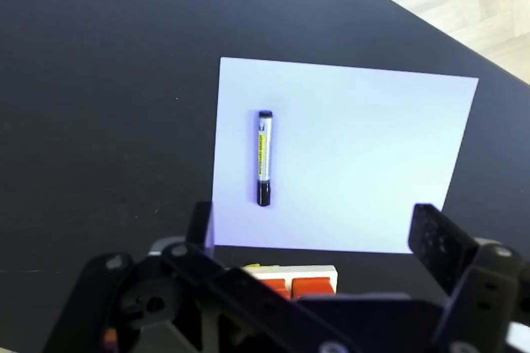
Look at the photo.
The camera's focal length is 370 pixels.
Query: Need depth of the purple mat from the camera. [cm] A rough figure will do.
Result: 49 cm.
Query: Need depth of the black table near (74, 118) from the camera. [cm] A rough figure will do.
Result: 46 cm.
Query: Quick one: is the purple mat under 20 cm wide?
Result: No.
